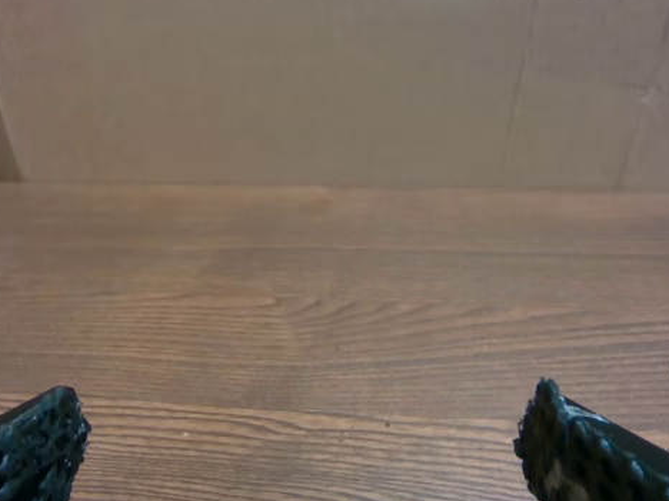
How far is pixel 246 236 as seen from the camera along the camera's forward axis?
509 mm

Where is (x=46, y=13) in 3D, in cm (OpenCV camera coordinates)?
(-35.4, -29.1, 54.6)

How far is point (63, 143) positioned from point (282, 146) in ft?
1.022

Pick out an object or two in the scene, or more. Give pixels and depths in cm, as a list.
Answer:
- plain brown wall [283, 77]: 56.7 cm

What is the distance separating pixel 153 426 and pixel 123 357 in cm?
7.7

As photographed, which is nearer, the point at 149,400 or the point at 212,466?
the point at 212,466

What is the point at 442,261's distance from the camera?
0.462m

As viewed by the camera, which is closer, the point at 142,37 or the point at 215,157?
the point at 142,37

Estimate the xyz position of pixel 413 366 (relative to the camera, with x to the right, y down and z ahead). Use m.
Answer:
(0.057, 0.084, 0.341)

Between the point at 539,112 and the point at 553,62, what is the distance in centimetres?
5.7

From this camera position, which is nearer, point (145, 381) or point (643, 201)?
point (145, 381)

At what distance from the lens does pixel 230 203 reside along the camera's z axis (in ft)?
1.916

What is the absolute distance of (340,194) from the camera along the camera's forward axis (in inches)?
23.64

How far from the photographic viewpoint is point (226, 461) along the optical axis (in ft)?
0.891

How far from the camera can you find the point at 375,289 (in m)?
0.422

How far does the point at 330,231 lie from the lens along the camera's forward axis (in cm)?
51.7

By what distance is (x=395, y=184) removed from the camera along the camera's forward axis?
2.052ft

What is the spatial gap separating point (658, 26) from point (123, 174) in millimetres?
679
